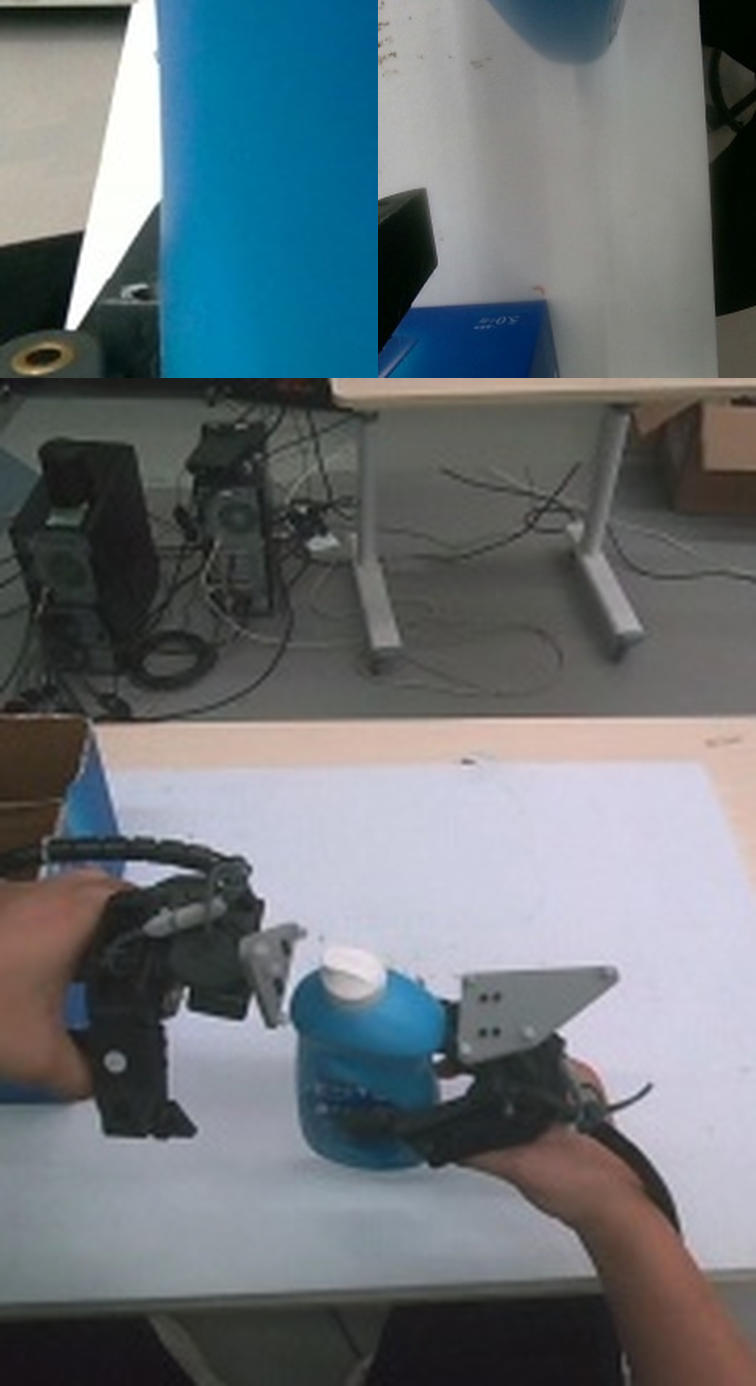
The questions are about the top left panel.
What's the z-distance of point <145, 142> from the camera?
35.7 cm

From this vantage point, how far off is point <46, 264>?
48.0 cm

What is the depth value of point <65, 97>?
186.5 cm

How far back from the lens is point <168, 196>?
6.4 cm

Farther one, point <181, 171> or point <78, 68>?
point <78, 68>

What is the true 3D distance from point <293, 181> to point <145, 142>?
30.9 cm

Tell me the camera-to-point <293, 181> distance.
5.0 cm

